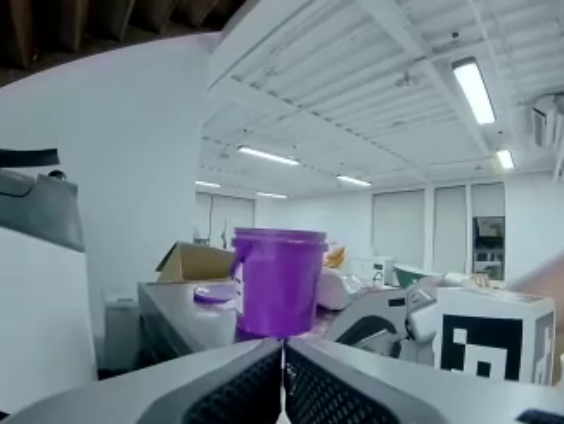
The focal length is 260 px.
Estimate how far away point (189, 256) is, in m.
1.195
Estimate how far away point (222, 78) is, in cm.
272.0
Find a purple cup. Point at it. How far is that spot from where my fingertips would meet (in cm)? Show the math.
Where the fingertips would meet: at (296, 327), depth ≈ 11.0 cm
Purple cup: at (281, 279), depth ≈ 39.0 cm
Forward = object depth - fingertip depth = 39.0 - 11.0 = 28.0 cm
Right of the fingertips ≈ -0.4 cm
Down from the fingertips ≈ 5.7 cm
Distance = sqrt(forward^2 + right^2 + down^2) = sqrt(28.0^2 + (-0.4)^2 + 5.7^2) = 28.6 cm
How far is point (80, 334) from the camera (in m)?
0.314
